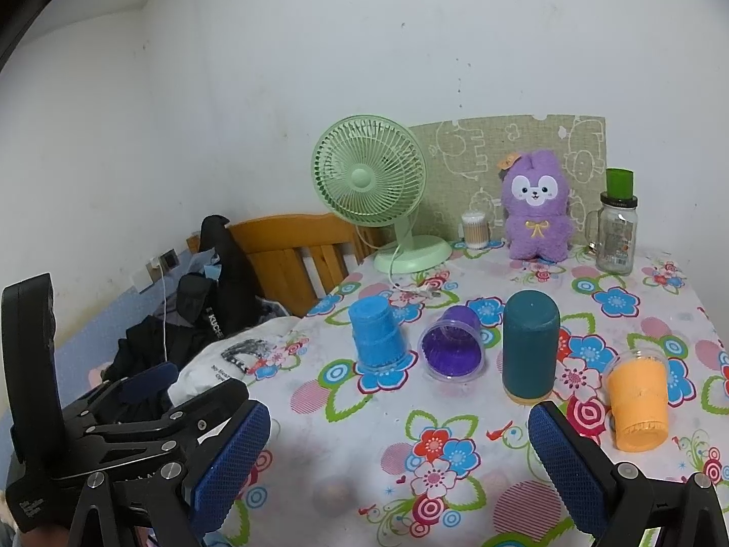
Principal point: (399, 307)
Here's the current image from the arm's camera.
Report x, y, z in centimetres for the purple plush toy, relative to the camera, with axes x forward, y left, z up.
(52.6, -26.5, 16.2)

Please provide the camera-relative position of the green fan as an (x, y, z) triple in centimetres, using the convention x forward, y left, z up.
(48.9, 5.1, 25.0)

